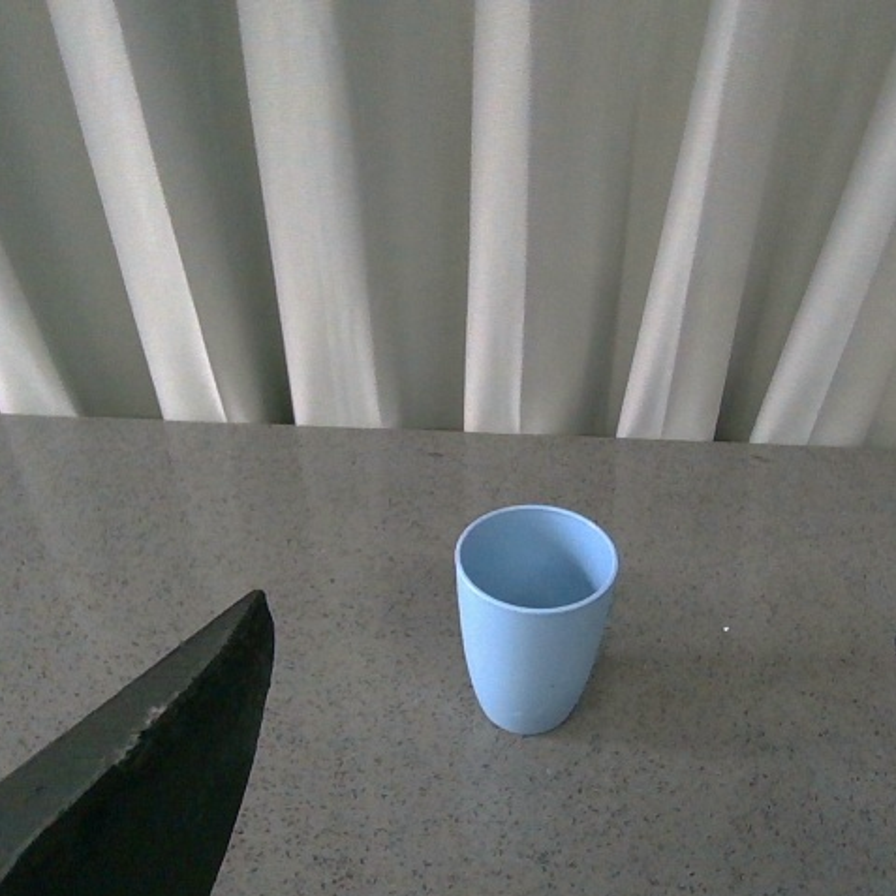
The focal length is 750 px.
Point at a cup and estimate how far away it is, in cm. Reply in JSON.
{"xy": [538, 617], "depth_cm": 32.8}
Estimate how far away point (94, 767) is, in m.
0.066
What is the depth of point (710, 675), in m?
0.435
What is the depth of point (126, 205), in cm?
56.3
